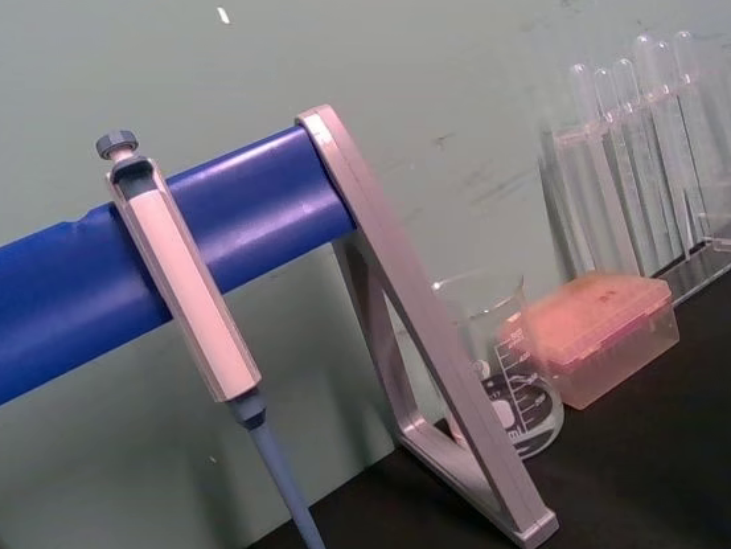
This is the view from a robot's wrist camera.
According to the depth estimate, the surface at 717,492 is 31.0 cm from the camera.
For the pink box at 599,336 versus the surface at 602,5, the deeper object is the surface at 602,5.
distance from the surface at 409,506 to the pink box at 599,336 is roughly 20.0 cm
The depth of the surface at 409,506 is 40.1 cm.
